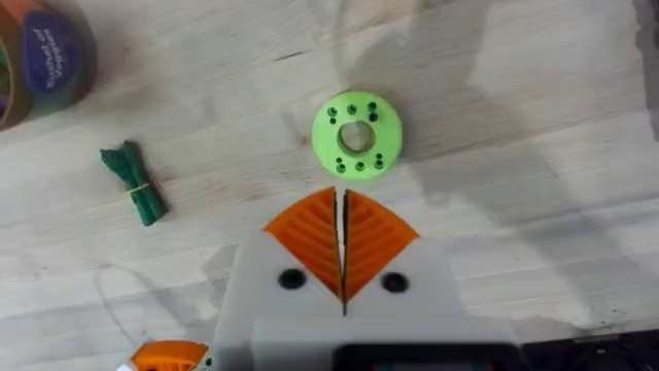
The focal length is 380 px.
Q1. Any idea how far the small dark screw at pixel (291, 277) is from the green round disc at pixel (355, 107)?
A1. 26.2 cm

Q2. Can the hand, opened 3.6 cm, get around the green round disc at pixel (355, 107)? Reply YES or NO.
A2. NO

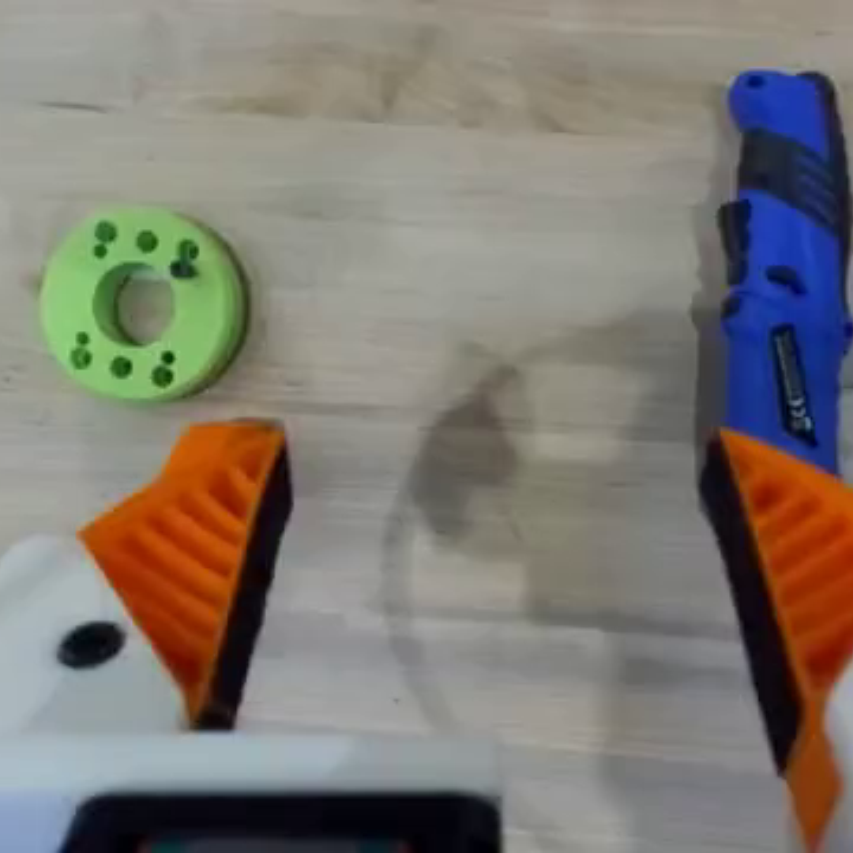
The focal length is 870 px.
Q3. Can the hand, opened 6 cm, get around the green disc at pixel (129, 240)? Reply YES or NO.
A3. NO

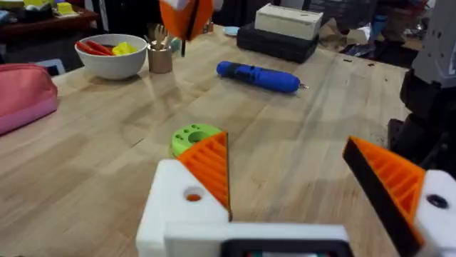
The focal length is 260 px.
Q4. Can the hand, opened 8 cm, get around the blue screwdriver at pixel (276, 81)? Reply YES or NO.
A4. YES

